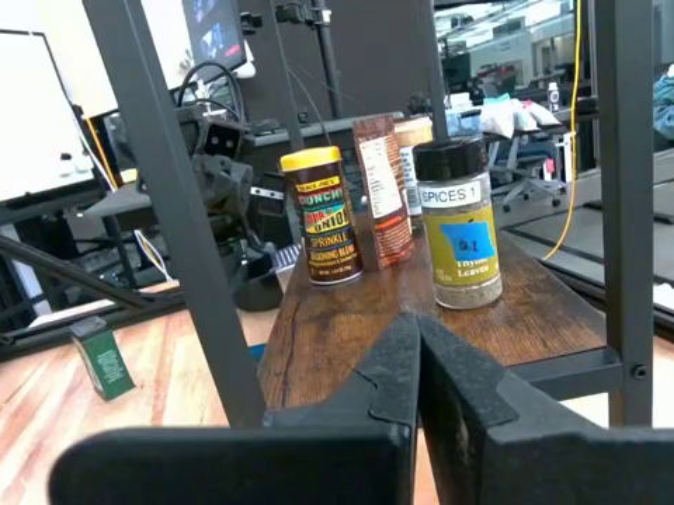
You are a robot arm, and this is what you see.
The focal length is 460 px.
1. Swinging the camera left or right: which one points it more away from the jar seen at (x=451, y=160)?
Left.
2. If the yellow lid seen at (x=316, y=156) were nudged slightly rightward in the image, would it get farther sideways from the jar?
No.
